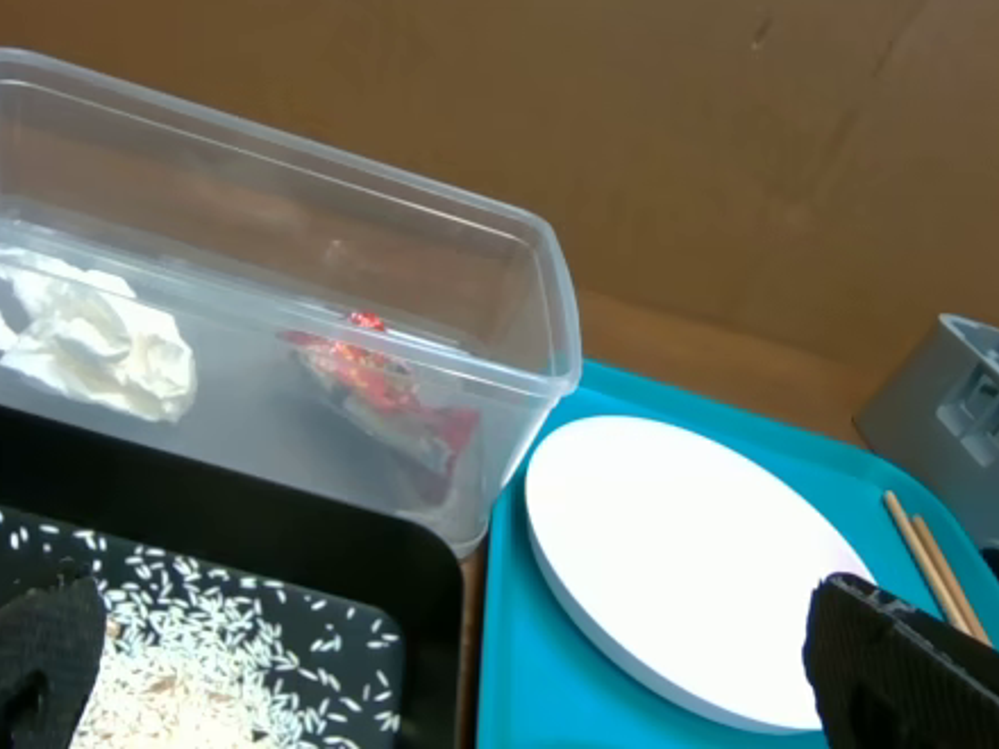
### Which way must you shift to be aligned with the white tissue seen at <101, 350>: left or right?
left

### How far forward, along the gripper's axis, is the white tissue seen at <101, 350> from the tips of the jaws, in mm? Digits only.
172

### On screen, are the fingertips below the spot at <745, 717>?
no

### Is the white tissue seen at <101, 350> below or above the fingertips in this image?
above

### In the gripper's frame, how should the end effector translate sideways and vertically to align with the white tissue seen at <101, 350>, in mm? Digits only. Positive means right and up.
-132, -50

